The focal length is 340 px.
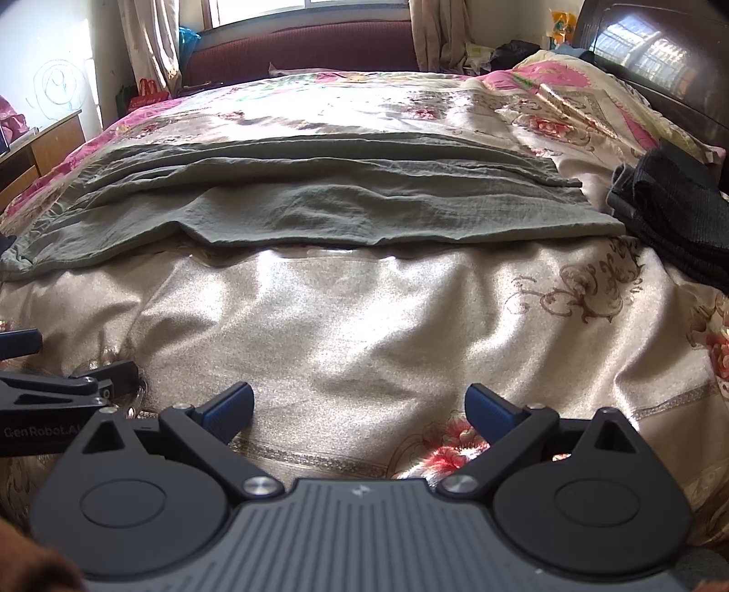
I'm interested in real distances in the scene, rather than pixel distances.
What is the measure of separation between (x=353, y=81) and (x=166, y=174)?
2.699 ft

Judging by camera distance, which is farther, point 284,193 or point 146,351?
point 284,193

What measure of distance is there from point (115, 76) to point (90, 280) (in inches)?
105.73

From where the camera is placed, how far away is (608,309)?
196mm

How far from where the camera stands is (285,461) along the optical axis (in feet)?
0.441

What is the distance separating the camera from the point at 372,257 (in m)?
0.246

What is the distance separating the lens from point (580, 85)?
0.606 meters

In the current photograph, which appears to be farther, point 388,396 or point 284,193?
point 284,193

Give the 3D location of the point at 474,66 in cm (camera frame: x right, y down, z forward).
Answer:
(70.1, -142.5, 158.3)

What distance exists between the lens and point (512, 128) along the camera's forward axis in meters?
0.561

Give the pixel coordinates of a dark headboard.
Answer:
[660, 59]

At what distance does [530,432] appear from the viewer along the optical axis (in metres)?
0.072

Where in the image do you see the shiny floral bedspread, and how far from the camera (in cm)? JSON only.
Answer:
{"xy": [364, 328], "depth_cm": 19.2}

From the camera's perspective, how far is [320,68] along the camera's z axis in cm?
173.1

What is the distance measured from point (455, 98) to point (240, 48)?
187.4 cm

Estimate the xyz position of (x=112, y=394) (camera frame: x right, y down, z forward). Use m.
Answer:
(-0.124, 0.046, 0.136)

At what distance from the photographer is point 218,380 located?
16.2cm

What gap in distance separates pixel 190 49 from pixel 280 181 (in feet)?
7.858

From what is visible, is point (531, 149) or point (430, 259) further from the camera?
point (531, 149)
